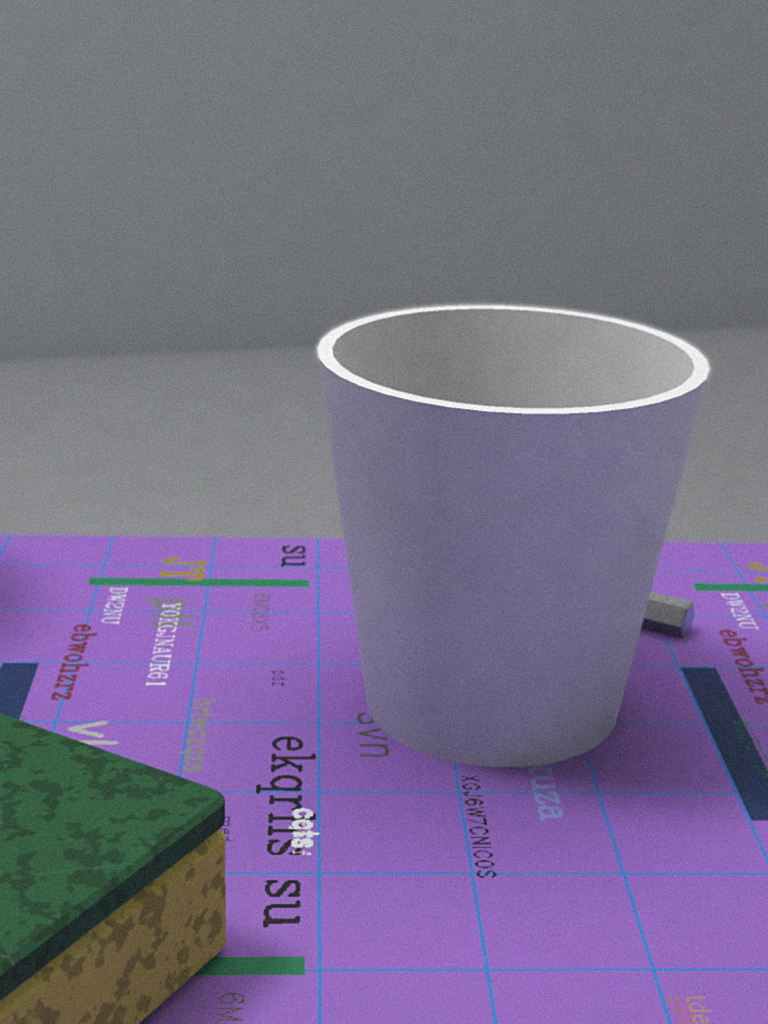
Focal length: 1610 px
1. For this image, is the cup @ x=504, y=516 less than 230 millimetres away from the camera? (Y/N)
N
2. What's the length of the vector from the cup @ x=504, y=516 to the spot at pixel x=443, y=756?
Around 60 millimetres
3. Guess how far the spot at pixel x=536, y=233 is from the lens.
Around 3115 millimetres
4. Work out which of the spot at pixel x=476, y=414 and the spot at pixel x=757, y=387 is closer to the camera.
The spot at pixel x=476, y=414
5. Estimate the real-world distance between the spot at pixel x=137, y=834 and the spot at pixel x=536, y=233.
Around 2943 millimetres
